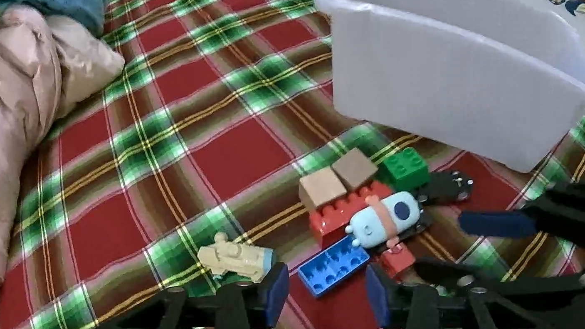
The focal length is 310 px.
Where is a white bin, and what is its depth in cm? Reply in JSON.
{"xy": [436, 55], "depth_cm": 21.5}
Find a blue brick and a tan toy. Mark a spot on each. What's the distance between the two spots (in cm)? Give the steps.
Blue brick: at (334, 263), depth: about 22.5 cm
Tan toy: at (251, 261), depth: about 22.3 cm
Gap across the image: about 6.2 cm
Depth gap = 22.5 - 22.3 = 0.2 cm
Total distance = sqrt(gap across the image^2 + depth gap^2) = sqrt(6.2^2 + 0.2^2) = 6.2 cm
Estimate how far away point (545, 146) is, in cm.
25.4
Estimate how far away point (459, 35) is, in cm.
18.5
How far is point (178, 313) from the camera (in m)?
0.08
